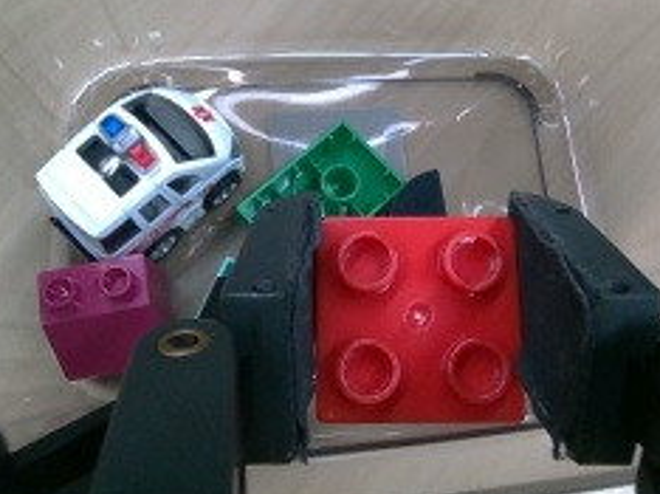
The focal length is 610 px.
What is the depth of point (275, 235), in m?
0.088
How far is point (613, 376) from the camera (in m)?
0.075
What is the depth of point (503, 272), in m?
0.098
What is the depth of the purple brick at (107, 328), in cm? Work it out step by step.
Actual span ≈ 3.5 cm
Endpoints: (96, 264), (115, 375)
Span in pixels = √((115 - 96)² + (375 - 264)²) = 113 px
Depth = focal length × actual span / span in pixels = 610 × 3.5 / 113 = 18.9 cm
